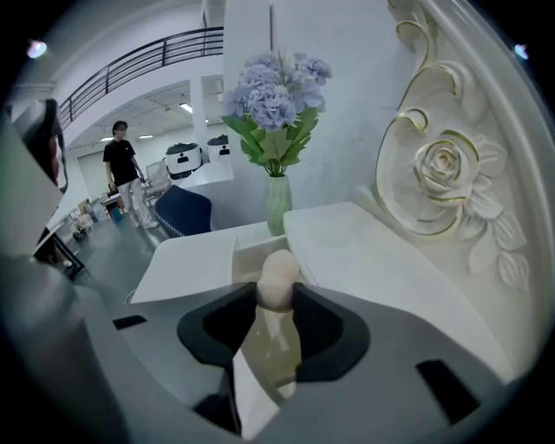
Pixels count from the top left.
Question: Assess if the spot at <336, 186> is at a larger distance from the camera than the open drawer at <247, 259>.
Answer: Yes

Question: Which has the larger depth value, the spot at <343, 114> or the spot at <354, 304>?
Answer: For the spot at <343, 114> versus the spot at <354, 304>, the deeper object is the spot at <343, 114>.

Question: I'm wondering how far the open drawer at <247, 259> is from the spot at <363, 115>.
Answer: Straight-line distance, the spot at <363, 115> to the open drawer at <247, 259>: 301 mm.

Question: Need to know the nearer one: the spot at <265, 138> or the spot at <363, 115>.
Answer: Between the spot at <265, 138> and the spot at <363, 115>, the lens is nearest to the spot at <265, 138>.

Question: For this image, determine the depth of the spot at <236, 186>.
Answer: The distance between the lens and the spot at <236, 186> is 709 mm.

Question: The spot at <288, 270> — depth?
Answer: The spot at <288, 270> is at a depth of 109 mm.

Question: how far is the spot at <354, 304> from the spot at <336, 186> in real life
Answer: The 3D distance between the spot at <336, 186> and the spot at <354, 304> comes to 281 mm.

